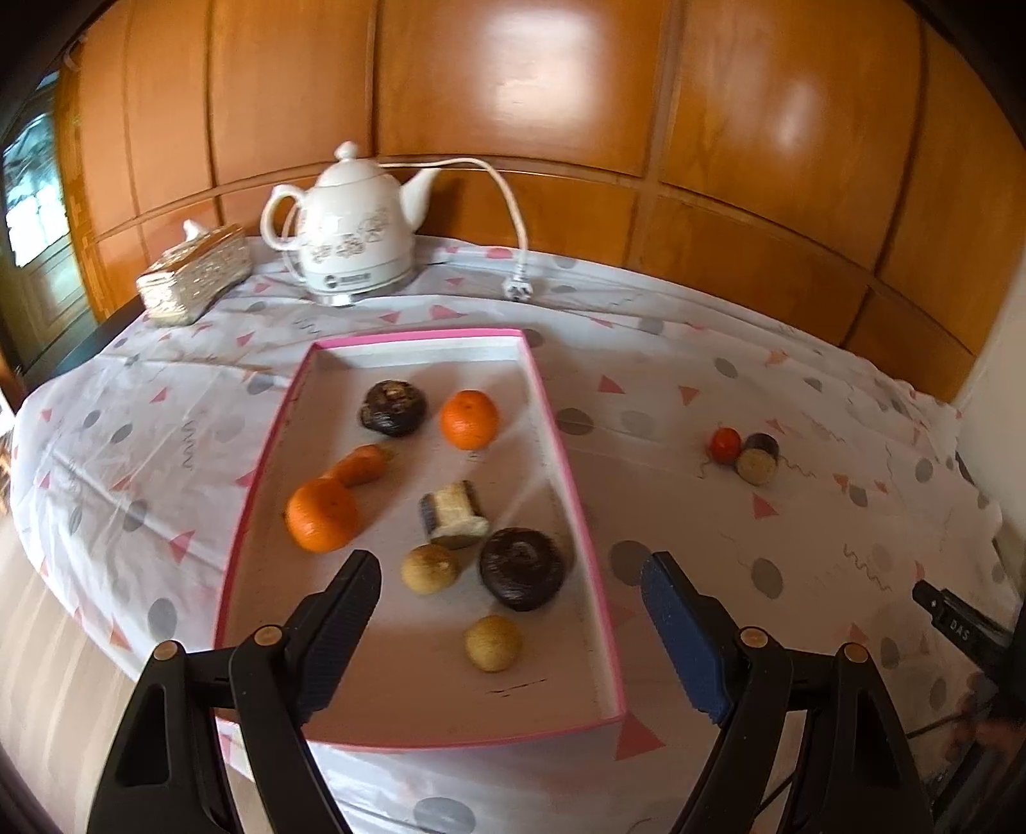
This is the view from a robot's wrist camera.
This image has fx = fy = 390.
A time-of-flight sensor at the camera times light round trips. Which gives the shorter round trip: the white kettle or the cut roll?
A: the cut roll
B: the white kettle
A
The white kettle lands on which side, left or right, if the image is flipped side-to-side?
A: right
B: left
A
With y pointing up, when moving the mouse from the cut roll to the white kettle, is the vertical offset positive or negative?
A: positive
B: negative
A
